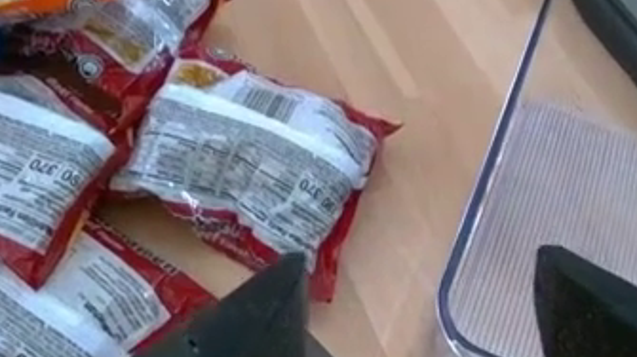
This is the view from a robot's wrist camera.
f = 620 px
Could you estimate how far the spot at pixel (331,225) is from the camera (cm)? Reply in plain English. Along the camera's viewing axis, the spot at pixel (331,225) is 30.6 centimeters out.
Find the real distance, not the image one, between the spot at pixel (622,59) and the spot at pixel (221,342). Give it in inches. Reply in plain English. The real-world distance between the spot at pixel (622,59) and the spot at pixel (221,342) is approximately 16.3 inches.
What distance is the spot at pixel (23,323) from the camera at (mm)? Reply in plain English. From the lens, the spot at pixel (23,323) is about 258 millimeters away.
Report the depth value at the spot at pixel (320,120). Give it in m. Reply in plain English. In camera coordinates, the spot at pixel (320,120) has a depth of 0.322 meters.
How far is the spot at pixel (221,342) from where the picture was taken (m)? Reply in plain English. The z-distance from the camera to the spot at pixel (221,342) is 0.073 meters.
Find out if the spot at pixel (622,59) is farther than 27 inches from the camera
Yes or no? no
